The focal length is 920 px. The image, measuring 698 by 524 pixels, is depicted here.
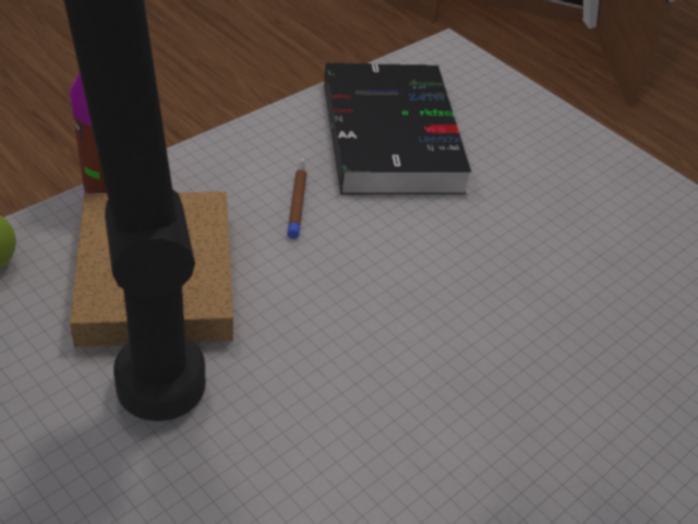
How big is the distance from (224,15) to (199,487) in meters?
2.028

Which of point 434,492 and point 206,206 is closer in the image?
point 434,492

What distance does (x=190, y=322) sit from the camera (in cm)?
86.8

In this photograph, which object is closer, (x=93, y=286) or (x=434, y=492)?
(x=434, y=492)

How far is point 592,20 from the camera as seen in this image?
670 millimetres

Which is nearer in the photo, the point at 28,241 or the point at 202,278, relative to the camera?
the point at 202,278

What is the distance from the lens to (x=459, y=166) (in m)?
1.065

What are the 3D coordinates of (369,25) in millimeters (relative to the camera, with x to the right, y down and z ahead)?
(58, -674, 2628)

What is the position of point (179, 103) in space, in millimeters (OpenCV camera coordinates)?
(-421, -394, 2286)

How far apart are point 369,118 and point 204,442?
47.5cm

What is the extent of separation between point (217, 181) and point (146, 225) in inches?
15.39

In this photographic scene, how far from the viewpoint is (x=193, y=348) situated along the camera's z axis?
33.08 inches

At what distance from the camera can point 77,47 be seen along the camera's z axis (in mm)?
573

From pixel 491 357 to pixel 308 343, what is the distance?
0.597 ft

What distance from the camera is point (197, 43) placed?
2483 millimetres

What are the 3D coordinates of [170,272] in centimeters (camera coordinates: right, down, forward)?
(-13.6, 0.8, 70.0)

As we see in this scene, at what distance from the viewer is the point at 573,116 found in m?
1.219

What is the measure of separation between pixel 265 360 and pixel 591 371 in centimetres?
32.2

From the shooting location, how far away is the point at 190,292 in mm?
889

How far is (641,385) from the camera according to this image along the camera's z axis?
904 mm

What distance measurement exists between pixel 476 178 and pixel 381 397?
0.355m

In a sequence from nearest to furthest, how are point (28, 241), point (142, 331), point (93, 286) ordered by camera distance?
point (142, 331) < point (93, 286) < point (28, 241)

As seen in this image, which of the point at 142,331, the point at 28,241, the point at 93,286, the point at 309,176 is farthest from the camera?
the point at 309,176
